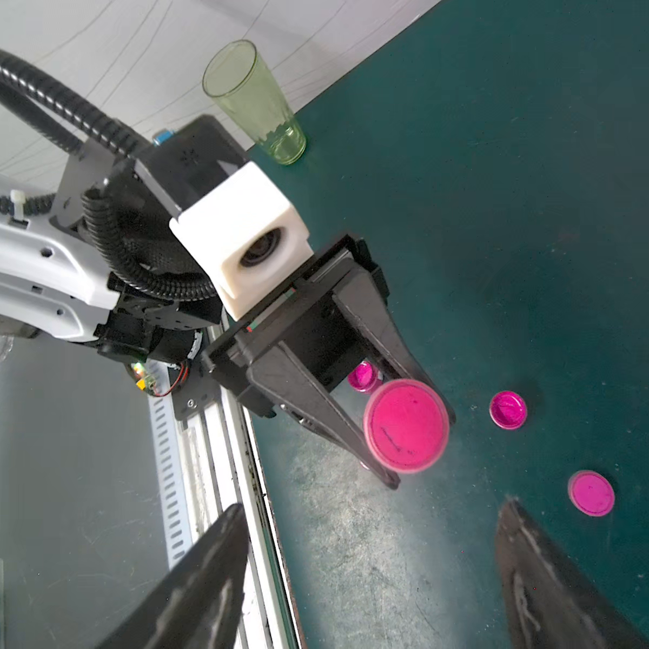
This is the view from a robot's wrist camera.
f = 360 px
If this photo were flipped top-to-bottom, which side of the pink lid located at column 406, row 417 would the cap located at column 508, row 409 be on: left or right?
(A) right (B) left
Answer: (A) right
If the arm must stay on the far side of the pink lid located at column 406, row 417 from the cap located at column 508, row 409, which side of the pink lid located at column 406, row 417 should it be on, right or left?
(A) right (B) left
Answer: (B) left
